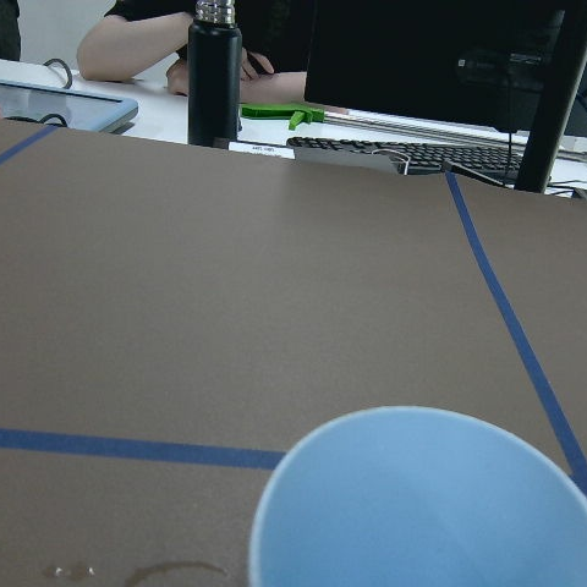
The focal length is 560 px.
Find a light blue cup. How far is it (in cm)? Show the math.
Location: (479, 500)
Edge pixels: (262, 497), (583, 497)
Size in the image = 583 - 262 = 321 px
True size ≈ 9.9 cm
Distance = focal length × true size / size in the image = 560 × 9.9 / 321 = 17.3 cm
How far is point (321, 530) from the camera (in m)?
0.179
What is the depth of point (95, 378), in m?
0.265
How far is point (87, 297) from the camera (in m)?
0.318
